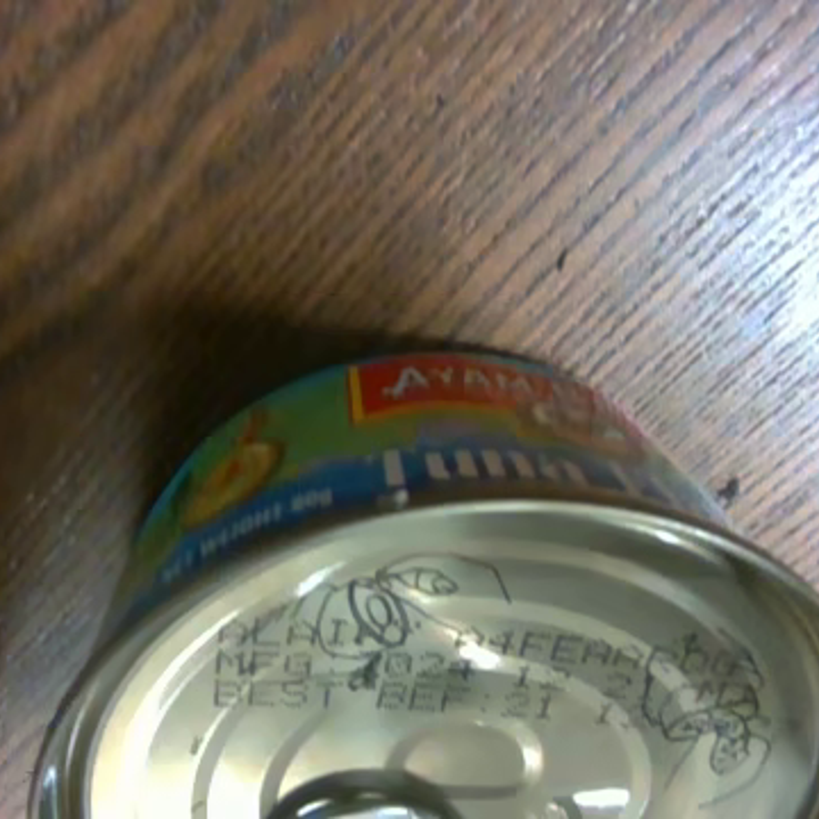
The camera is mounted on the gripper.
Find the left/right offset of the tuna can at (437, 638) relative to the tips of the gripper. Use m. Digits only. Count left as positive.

-0.006

